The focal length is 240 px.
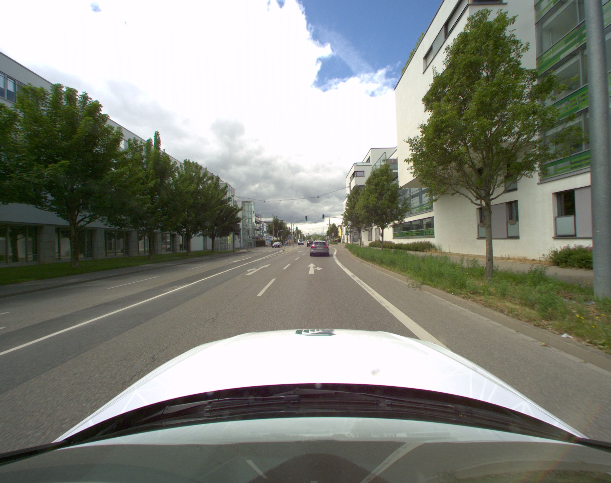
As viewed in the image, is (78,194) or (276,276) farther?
(78,194)

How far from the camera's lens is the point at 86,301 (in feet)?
23.2

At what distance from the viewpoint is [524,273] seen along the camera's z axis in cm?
751

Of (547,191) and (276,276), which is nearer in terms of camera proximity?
(276,276)

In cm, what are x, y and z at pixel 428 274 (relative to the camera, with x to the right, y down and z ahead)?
(393, 105, 749)

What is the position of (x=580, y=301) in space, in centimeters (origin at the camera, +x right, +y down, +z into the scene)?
(606, 130, 509)

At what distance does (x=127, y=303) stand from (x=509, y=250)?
19.3m

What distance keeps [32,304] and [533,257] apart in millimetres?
21538

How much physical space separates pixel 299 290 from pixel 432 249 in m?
19.2

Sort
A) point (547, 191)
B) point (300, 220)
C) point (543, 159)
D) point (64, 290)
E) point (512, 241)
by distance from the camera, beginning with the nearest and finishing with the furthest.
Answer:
1. point (543, 159)
2. point (64, 290)
3. point (547, 191)
4. point (512, 241)
5. point (300, 220)

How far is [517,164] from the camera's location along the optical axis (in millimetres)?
7850

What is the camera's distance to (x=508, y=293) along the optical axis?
5.15 metres

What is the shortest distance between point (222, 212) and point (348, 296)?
32.9 metres

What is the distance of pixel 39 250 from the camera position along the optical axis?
20.3 metres

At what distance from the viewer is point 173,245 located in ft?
129

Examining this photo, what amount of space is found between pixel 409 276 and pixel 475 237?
43.5 feet

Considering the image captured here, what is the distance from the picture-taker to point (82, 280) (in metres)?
12.0

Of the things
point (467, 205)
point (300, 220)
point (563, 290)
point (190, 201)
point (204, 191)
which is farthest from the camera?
point (300, 220)

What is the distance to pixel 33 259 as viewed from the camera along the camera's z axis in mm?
20775

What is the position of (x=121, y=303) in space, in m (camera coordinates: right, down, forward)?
(-4.88, 1.63, 6.47)

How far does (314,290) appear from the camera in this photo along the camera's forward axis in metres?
7.25

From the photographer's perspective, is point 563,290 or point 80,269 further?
point 80,269

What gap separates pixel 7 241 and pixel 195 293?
21620mm
